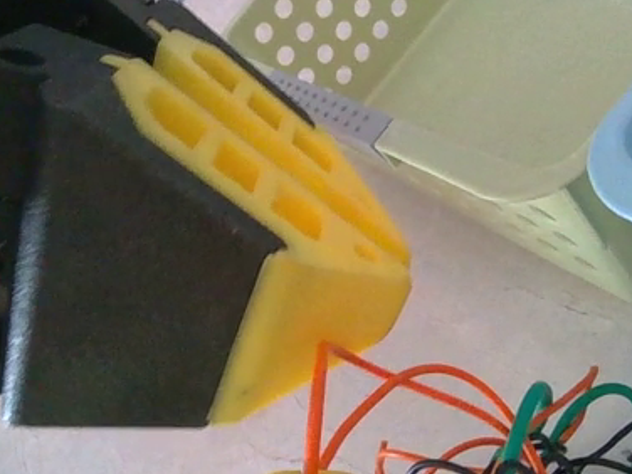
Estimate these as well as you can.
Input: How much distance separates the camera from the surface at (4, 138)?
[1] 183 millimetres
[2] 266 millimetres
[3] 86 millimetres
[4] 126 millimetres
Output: 3
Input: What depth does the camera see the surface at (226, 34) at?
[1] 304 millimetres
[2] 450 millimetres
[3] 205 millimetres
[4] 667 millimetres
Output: 1
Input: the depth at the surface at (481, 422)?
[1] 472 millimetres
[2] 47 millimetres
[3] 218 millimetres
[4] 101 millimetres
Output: 3
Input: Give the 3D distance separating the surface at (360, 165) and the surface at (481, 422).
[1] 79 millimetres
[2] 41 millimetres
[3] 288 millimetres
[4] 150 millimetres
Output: 4
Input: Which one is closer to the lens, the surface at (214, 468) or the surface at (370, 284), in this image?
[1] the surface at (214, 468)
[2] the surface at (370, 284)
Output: 2
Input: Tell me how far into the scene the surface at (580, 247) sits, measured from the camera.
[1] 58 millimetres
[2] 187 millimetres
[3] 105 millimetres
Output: 2
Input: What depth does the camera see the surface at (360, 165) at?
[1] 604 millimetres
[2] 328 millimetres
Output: 2
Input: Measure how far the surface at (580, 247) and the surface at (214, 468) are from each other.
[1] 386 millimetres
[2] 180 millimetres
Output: 2
